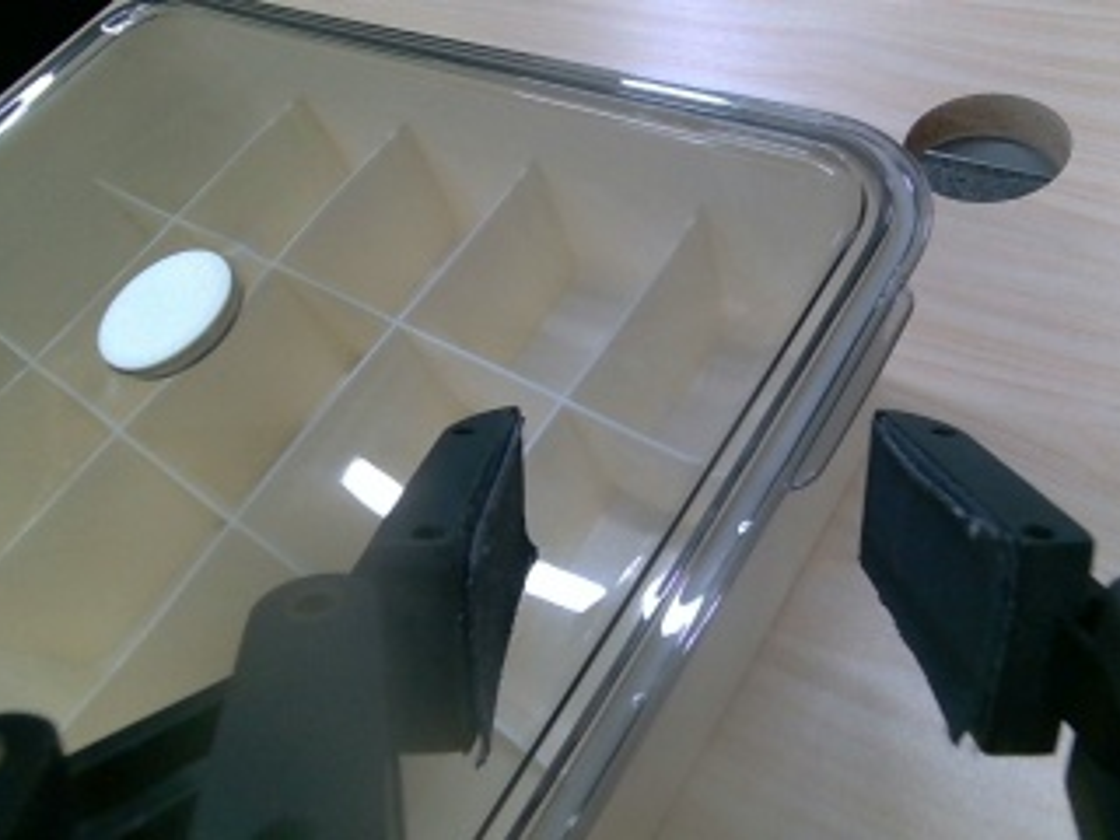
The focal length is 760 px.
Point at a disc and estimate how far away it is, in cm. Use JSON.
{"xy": [166, 309], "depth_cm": 17.6}
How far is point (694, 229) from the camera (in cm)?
19.9
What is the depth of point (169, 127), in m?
0.283
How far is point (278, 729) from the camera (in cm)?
5.3
